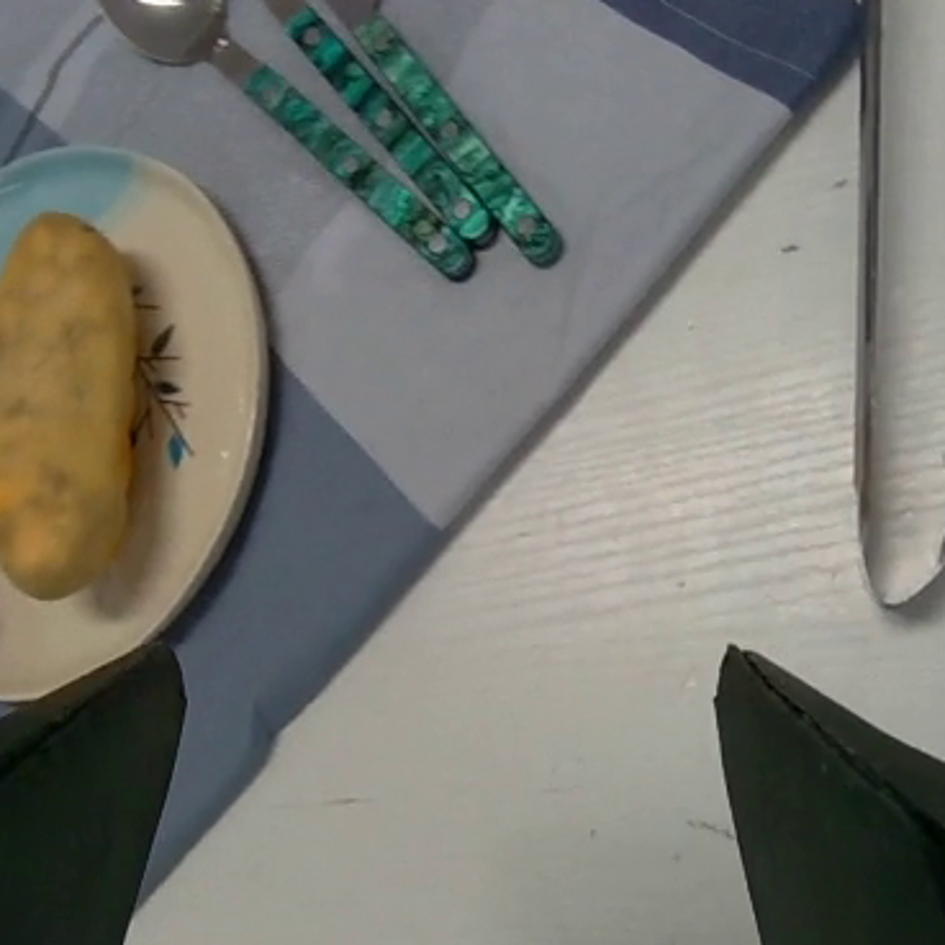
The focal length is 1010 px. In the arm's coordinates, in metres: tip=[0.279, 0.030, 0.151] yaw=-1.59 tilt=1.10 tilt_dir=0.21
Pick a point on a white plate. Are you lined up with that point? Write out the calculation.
White plate: pixel (19, 645)
Going straight down, the gripper lands at: (675, 695)
Offset right in the picture ≈ -0.237 m
Offset up in the picture ≈ 0.018 m
Picture right, in the arm's axes = (cos(yaw), sin(yaw)) = (cos(-1.59), sin(-1.59)) = (-0.019, -1.000)
Picture up, in the arm's axes = (-sin(yaw), cos(yaw)) = (1.000, -0.019)
Move = offset right * picture right + offset up * picture up = -0.237 * (-0.019, -1.000) + 0.018 * (1.000, -0.019) = (0.023, 0.237) m
Goal = tip + move = (0.279, 0.030) + (0.023, 0.237) = (0.302, 0.267) m
Distance to move = sqrt(0.023^2 + 0.237^2) = 0.238 m
Lined up (within 0.02 m)? 0.238 >= 0.02, so no
